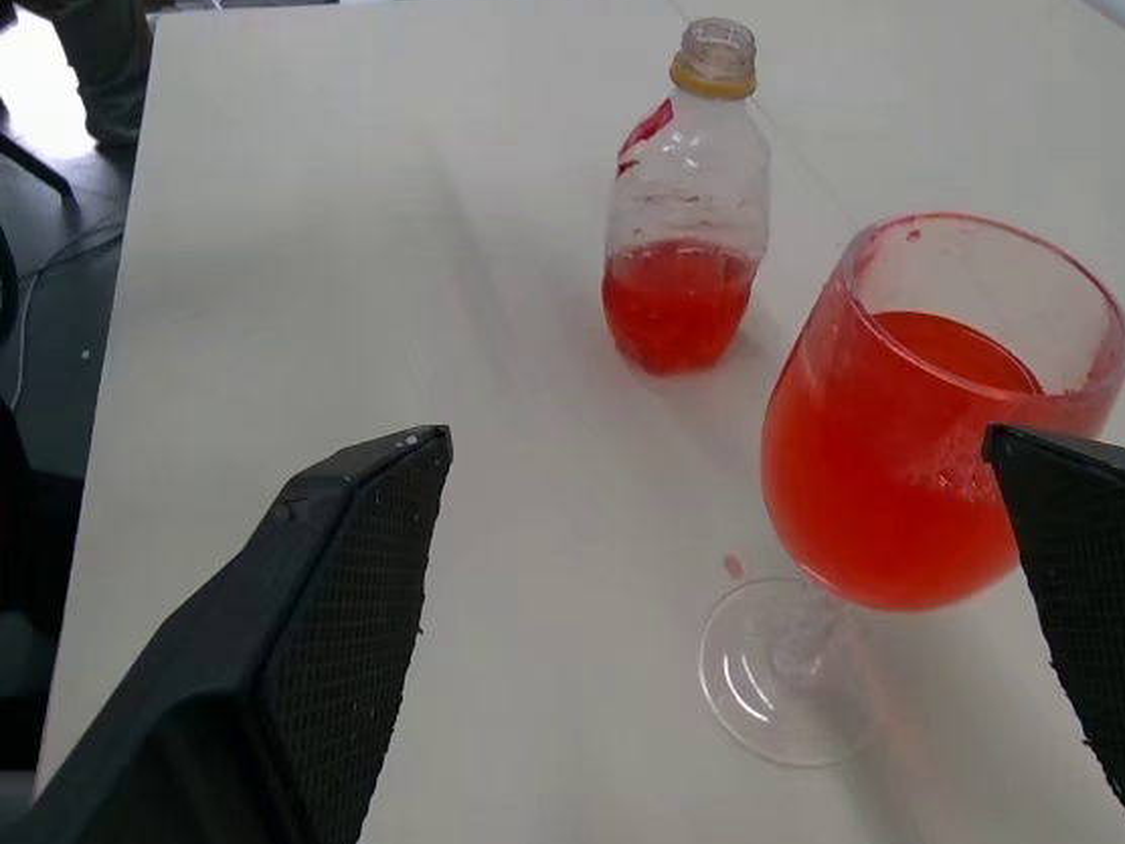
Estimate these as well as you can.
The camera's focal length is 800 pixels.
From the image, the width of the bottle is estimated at 6.2cm.
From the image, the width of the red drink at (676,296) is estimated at 6.1cm.
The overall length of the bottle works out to 14.9cm.
